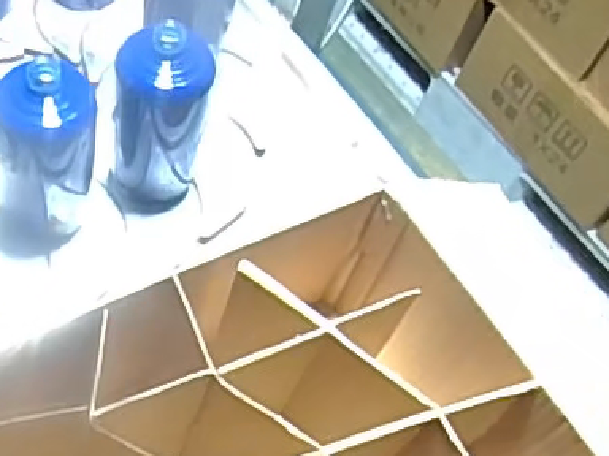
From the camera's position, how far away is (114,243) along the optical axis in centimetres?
78.5

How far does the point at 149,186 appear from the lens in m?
0.793

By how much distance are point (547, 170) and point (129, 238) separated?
40.15 inches

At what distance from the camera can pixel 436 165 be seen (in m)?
1.878

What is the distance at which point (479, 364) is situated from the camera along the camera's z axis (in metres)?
0.719

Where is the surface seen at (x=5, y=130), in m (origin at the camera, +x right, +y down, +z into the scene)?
(-0.233, -0.076, 0.664)

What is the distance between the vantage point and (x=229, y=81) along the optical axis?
90.4cm

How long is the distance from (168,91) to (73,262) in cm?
17.6

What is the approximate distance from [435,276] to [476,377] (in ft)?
0.272

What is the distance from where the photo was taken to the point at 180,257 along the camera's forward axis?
2.618 feet

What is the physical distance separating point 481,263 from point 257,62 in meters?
0.309

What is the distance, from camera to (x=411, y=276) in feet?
2.511

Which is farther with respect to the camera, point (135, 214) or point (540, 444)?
point (135, 214)

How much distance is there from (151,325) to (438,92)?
119.7 cm

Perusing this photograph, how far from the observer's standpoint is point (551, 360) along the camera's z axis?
77.6cm

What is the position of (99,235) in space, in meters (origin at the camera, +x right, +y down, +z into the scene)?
(-0.185, 0.007, 0.782)

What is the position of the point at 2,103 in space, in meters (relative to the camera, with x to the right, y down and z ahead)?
(-0.233, -0.096, 0.657)

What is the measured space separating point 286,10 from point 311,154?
0.550ft

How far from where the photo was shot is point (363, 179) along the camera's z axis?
0.859 meters

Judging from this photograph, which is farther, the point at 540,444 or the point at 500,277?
the point at 500,277
